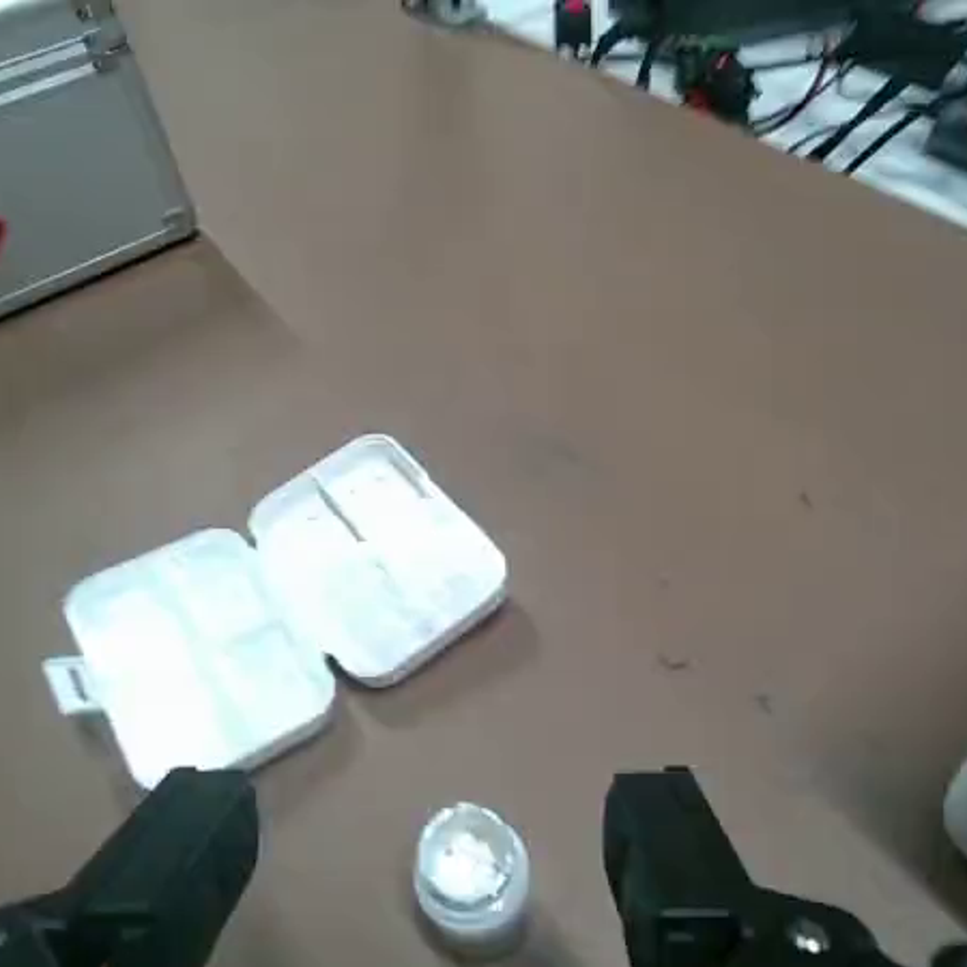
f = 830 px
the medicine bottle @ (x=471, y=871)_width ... 3.2 cm
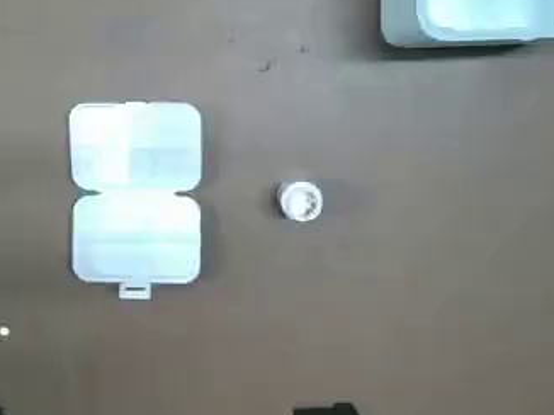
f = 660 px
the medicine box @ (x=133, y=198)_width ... 9.8 cm
